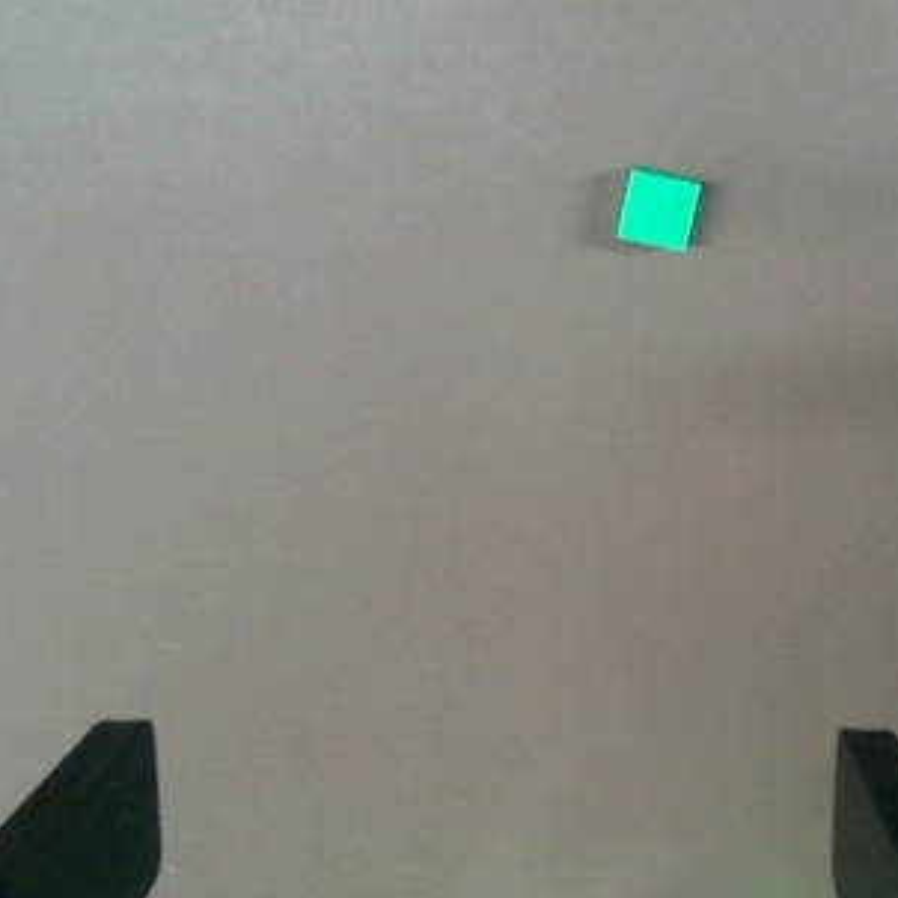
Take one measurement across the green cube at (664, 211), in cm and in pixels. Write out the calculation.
Physical size ≈ 3.6 cm
Opposite edges: (626, 202), (695, 219)
Size in the image = √((695 − 626)² + (219 − 202)²) = 71 px
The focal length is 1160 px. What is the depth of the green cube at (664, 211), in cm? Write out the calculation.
Depth = focal length × physical size ÷ size in the image = 1160 × 3.6 ÷ 71 = 58.8 cm
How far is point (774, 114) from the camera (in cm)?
59.2
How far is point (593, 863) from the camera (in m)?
0.700
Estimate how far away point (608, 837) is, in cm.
69.5
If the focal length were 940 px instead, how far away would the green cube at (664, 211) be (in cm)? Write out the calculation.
Depth = focal length × physical size ÷ size in the image = 940 × 3.6 ÷ 71 = 47.7 cm
